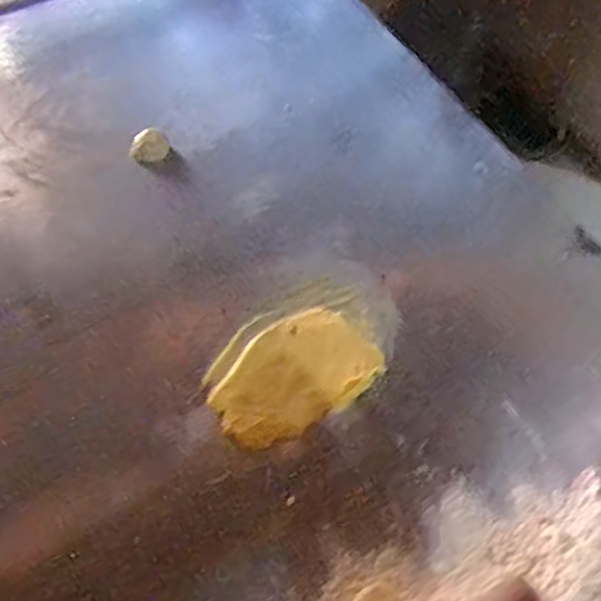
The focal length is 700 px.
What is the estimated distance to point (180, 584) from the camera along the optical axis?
21.14 inches

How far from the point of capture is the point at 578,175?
1.90 metres

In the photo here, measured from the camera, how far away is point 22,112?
0.74 m

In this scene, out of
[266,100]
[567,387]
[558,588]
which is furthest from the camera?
[266,100]

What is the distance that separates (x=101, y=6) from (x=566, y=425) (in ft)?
2.30

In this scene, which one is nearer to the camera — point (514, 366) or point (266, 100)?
point (514, 366)

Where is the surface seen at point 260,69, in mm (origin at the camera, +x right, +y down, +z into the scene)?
(-45, -261, 786)

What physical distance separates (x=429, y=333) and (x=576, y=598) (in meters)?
0.24

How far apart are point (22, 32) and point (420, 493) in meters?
0.65

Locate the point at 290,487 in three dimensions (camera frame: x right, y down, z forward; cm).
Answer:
(-0.8, 14.7, 56.1)

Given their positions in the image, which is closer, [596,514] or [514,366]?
[596,514]

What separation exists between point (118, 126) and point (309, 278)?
0.28 meters

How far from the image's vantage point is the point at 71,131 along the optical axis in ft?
2.44

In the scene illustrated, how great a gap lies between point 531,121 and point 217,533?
163.1 cm

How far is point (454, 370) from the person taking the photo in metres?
0.62

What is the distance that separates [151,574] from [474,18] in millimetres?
1620

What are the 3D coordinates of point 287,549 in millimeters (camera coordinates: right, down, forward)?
(-10, 190, 542)

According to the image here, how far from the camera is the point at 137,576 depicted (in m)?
0.55

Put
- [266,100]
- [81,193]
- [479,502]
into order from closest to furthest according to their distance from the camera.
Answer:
1. [479,502]
2. [81,193]
3. [266,100]

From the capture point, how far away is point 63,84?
0.78m

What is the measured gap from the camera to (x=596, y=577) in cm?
51.7

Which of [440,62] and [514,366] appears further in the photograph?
[440,62]

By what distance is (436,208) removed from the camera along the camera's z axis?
2.321 ft
